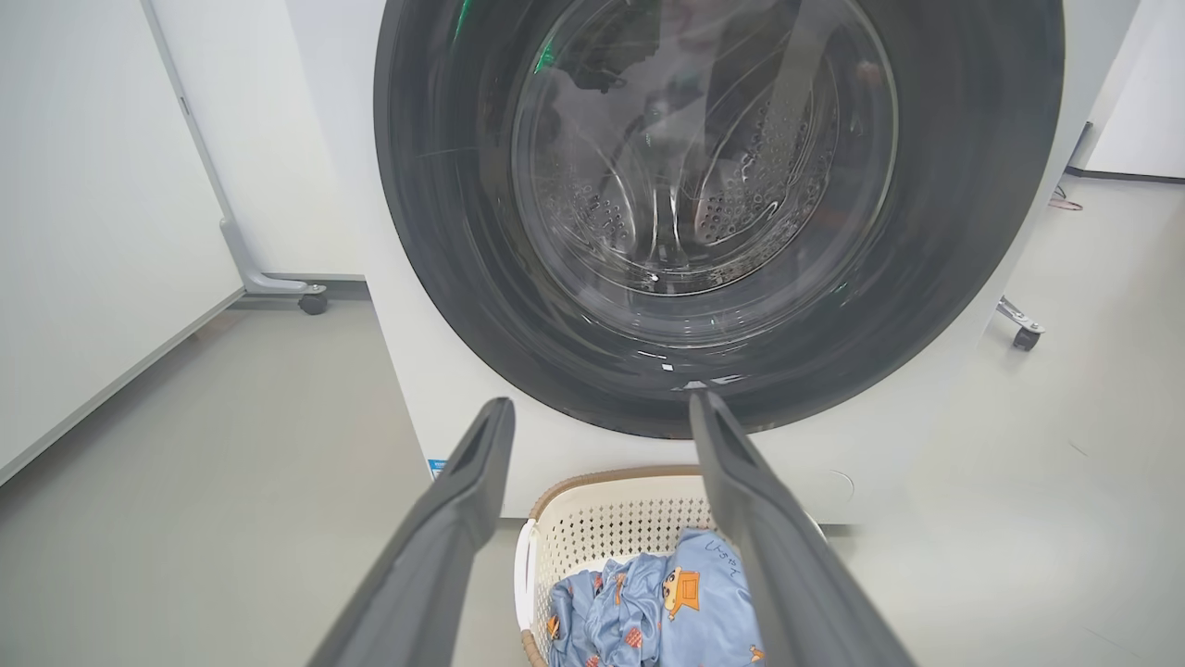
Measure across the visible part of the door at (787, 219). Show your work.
Actual size ≈ 48.8 cm
Edges: (392, 219), (1021, 219)
Size in pixels = 1021 - 392 = 629 px
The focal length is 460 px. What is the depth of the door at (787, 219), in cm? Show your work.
Depth = focal length · actual size / size in pixels = 460 · 48.8 / 629 = 35.7 cm
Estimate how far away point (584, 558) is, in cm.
56.5
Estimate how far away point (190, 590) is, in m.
0.541
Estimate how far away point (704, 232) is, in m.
0.442
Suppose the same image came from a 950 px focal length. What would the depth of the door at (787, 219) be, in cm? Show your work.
Depth = focal length · actual size / size in pixels = 950 · 48.8 / 629 = 73.7 cm
